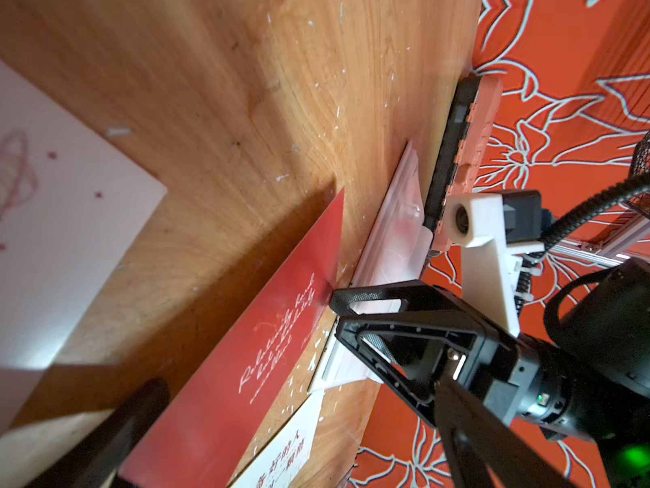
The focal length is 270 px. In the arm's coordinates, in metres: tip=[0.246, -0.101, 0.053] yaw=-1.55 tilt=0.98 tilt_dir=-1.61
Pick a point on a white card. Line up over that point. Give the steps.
White card: at (272, 470)
Going straight down, the gripper lands at: (233, 346)
Error right in the image ≈ 0.019 m
Error up in the image ≈ -0.148 m
Image right, in the arm's axes = (cos(yaw), sin(yaw)) = (cos(-1.55), sin(-1.55)) = (0.021, -1.000)
Image up, in the arm's axes = (-sin(yaw), cos(yaw)) = (1.000, 0.021)
Move = error right × image right + error up × image up = 0.019 × (0.021, -1.000) + (-0.148) × (1.000, 0.021) = (-0.148, -0.022) m
Goal = tip + move = (0.246, -0.101) + (-0.148, -0.022) = (0.098, -0.123) m
Distance to move = √((-0.148)² + (-0.022)²) = 0.150 m
Lined up before moving (within 0.02 m)? 0.150 ≥ 0.02, so no
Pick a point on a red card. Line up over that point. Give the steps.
Red card: at (269, 343)
Going straight down, the gripper lands at: (233, 346)
Error right in the image ≈ 0.022 m
Error up in the image ≈ -0.020 m
Image right, in the arm's axes = (cos(yaw), sin(yaw)) = (cos(-1.55), sin(-1.55)) = (0.021, -1.000)
Image up, in the arm's axes = (-sin(yaw), cos(yaw)) = (1.000, 0.021)
Move = error right × image right + error up × image up = 0.022 × (0.021, -1.000) + (-0.020) × (1.000, 0.021) = (-0.020, -0.022) m
Goal = tip + move = (0.246, -0.101) + (-0.020, -0.022) = (0.226, -0.123) m
Distance to move = √((-0.020)² + (-0.022)²) = 0.030 m
Lined up before moving (within 0.02 m)? 0.030 ≥ 0.02, so no
